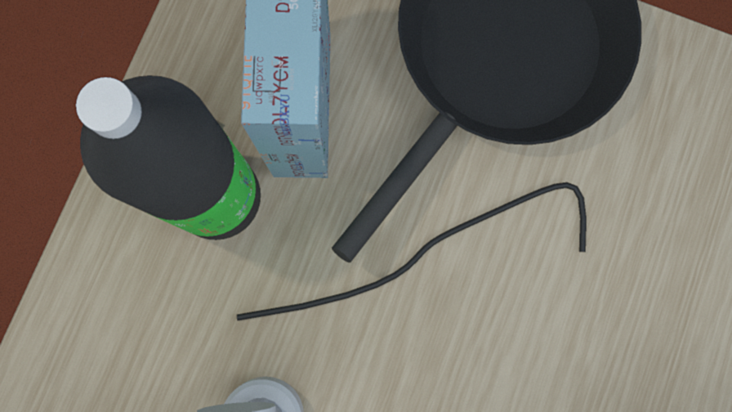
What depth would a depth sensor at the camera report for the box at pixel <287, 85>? Around 481 mm
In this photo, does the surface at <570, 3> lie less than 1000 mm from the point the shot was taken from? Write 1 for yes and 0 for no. 1
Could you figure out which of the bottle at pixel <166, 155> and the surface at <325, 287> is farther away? The surface at <325, 287>
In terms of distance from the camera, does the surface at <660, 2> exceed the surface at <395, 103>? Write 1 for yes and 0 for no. 1
